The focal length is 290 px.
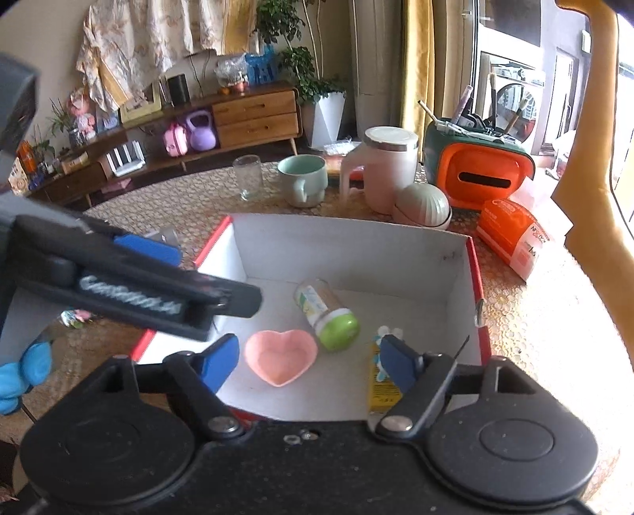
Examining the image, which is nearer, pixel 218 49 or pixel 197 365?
pixel 197 365

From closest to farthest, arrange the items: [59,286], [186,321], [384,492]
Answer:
[384,492] < [59,286] < [186,321]

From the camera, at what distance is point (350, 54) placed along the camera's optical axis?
150.4cm

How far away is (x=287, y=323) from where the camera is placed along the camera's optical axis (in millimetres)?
346

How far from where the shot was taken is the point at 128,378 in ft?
0.231

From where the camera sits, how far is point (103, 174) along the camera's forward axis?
1.556 meters

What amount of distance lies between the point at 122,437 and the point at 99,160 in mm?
2137

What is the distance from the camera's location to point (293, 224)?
32.3cm

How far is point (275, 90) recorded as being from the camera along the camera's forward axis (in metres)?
1.486

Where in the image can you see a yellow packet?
(382, 384)

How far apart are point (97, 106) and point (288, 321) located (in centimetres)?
213.7

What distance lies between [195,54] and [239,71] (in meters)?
0.372

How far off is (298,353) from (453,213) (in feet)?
1.210

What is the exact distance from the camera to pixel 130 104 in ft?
4.940

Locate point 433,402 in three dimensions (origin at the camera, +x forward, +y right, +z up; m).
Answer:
(0.064, 0.030, -0.032)

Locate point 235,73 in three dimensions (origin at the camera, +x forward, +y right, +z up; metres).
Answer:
(1.457, -0.462, 1.191)

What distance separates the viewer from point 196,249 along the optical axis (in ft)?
1.528

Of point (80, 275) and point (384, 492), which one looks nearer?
point (384, 492)
